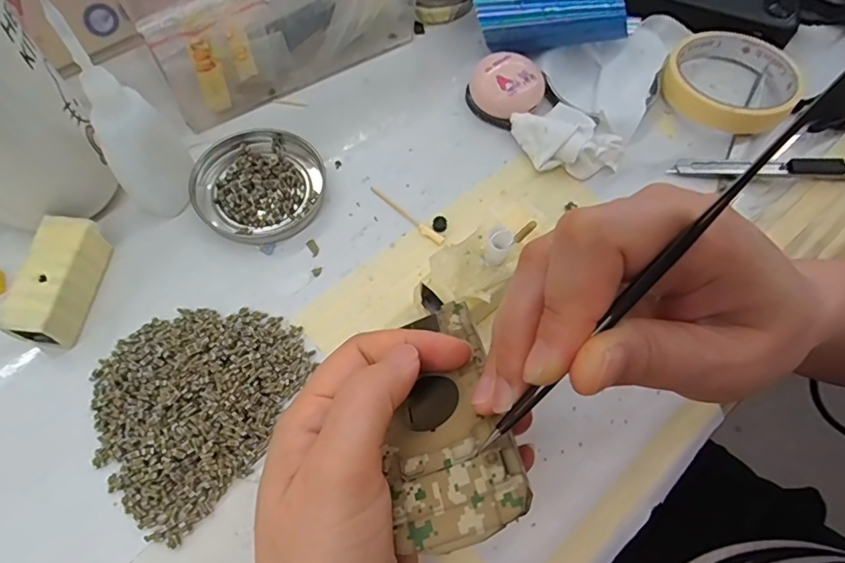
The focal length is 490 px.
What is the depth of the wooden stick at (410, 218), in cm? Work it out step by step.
Opposite edges: (371, 190), (444, 242)
True size: about 5.5 cm
Apparent size = sqrt((444 - 371)^2 + (242 - 190)^2) = 90 px
Depth = focal length * true size / apparent size = 490 * 5.5 / 90 = 29.9 cm
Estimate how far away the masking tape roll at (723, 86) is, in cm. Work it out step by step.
Opposite edges: (660, 83), (801, 83)
True size: about 9.8 cm
Apparent size = 801 - 660 = 141 px
Depth = focal length * true size / apparent size = 490 * 9.8 / 141 = 34.1 cm
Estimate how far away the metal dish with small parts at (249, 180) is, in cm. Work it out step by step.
Opposite edges: (189, 184), (326, 184)
True size: about 8.4 cm
Apparent size = 326 - 189 = 137 px
Depth = focal length * true size / apparent size = 490 * 8.4 / 137 = 30.0 cm
